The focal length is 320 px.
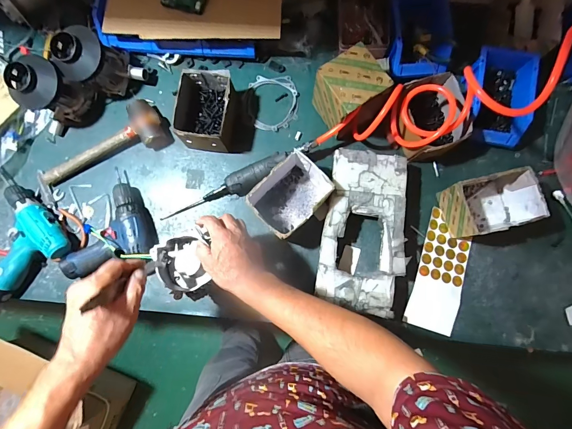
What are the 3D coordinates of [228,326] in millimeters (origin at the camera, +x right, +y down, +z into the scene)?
(-223, 434, 1239)

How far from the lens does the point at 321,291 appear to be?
1.992 ft

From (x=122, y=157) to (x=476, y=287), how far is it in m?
0.814

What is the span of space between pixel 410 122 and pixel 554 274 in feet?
1.456

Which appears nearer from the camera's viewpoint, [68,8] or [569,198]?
[569,198]

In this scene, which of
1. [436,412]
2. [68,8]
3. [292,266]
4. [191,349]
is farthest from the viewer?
[191,349]

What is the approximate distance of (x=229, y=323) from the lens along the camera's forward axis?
48.32 inches

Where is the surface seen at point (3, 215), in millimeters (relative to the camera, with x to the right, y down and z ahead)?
(-629, 3, 711)

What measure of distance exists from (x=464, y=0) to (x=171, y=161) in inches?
28.59

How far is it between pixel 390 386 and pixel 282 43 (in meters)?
0.674

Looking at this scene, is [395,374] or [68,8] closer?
[395,374]

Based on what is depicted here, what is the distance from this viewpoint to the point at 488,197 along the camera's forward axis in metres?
0.676

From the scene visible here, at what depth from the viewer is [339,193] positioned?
62.7cm

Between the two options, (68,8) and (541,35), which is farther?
(68,8)

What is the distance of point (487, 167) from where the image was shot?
68.7cm

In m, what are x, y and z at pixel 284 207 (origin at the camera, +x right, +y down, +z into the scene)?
(-0.003, -0.014, 0.685)

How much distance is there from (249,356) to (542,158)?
0.900 meters

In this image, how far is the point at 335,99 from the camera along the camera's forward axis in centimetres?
58.1

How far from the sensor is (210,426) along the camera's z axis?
1.028ft

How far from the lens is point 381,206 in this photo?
2.048 feet

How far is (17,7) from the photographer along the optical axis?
0.695 metres

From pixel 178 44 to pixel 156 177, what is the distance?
0.962 ft

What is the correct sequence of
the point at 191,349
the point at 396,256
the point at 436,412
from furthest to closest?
the point at 191,349
the point at 396,256
the point at 436,412
